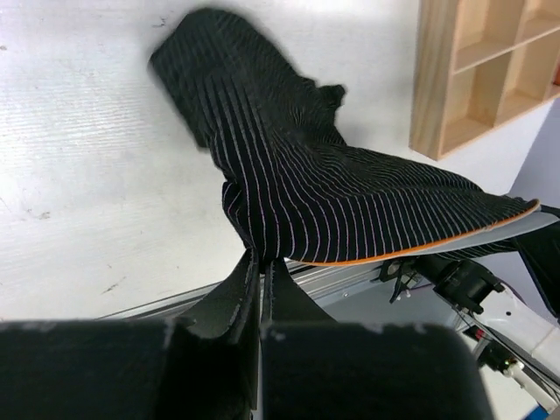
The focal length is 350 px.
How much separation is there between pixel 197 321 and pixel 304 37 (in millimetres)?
322

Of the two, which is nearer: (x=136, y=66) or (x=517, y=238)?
(x=517, y=238)

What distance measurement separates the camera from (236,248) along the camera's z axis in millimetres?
423

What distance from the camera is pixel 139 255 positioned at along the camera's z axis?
14.17 inches

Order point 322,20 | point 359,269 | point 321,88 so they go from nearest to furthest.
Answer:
1. point 322,20
2. point 321,88
3. point 359,269

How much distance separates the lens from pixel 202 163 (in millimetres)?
342

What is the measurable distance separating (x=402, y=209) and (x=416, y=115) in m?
0.312

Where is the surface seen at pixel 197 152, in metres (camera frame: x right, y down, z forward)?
(-0.078, -0.059, 0.334)

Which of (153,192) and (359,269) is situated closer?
(153,192)

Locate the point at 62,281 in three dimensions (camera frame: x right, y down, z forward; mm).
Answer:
(-209, 65, 331)

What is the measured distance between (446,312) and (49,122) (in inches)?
36.71

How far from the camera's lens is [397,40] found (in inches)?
15.19

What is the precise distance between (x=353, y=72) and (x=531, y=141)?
1.667 feet

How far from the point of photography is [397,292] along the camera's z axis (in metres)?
0.672

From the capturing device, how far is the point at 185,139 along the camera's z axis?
32.1 cm

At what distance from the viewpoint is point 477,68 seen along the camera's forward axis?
0.466 m

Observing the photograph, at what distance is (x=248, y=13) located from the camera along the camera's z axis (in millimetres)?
292
